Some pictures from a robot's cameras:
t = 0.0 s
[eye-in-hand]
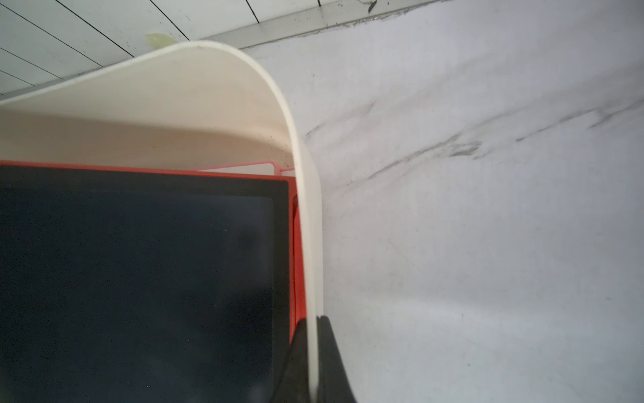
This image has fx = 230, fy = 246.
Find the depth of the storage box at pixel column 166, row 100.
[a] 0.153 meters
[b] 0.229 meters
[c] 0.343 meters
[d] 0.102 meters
d
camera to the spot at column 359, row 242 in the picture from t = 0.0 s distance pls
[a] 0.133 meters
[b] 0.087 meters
a
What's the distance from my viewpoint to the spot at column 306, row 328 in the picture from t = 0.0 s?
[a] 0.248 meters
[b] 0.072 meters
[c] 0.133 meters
b
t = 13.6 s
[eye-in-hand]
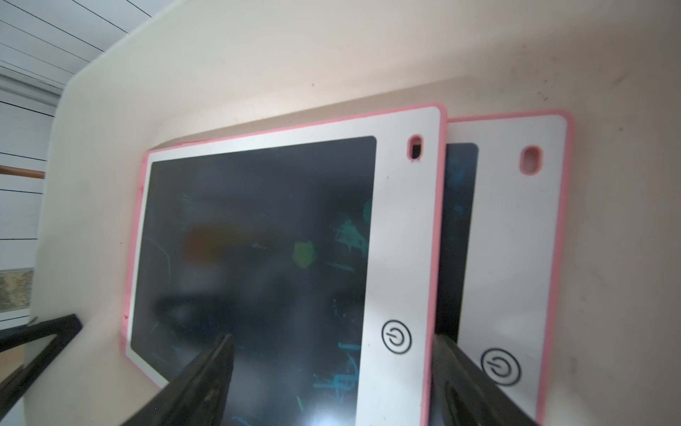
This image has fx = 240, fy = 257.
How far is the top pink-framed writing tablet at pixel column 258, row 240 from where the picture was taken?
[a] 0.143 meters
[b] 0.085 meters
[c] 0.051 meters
a
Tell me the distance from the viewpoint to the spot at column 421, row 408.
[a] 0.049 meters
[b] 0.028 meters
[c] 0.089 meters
c
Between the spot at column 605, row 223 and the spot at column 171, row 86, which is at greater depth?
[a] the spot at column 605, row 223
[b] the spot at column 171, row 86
b
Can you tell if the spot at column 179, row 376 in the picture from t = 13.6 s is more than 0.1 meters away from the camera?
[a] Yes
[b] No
b
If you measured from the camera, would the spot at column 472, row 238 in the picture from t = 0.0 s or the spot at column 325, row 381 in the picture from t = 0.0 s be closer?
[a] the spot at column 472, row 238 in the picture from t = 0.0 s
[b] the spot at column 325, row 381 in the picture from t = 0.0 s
b
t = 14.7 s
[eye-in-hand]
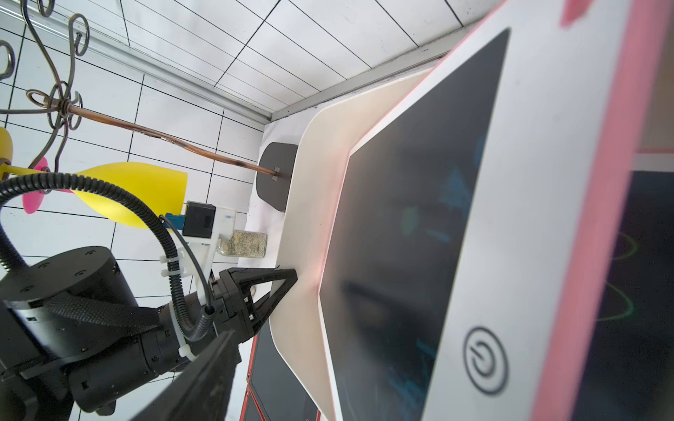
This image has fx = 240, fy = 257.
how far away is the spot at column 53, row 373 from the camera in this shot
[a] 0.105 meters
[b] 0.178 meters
b
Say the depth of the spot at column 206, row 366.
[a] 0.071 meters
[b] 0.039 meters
a
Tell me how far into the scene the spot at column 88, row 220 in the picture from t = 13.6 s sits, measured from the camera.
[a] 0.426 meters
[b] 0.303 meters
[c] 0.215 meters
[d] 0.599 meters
c
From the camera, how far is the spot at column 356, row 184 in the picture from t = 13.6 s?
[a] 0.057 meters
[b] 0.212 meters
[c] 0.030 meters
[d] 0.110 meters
d
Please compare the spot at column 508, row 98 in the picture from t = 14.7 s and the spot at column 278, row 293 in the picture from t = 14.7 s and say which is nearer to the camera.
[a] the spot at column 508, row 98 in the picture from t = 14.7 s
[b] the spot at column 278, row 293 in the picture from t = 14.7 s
a
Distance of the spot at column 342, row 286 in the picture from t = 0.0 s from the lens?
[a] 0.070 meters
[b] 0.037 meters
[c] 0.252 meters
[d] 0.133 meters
d
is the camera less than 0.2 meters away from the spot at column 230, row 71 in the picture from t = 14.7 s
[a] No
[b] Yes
a
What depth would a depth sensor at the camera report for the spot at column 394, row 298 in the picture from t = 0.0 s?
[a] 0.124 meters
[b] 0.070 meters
a
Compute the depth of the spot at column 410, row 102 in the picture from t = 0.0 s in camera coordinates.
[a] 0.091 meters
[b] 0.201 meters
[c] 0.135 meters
c
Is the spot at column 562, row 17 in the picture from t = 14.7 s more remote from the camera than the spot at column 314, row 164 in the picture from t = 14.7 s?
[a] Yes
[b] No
b
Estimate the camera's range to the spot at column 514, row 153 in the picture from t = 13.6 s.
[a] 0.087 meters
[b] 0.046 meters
a
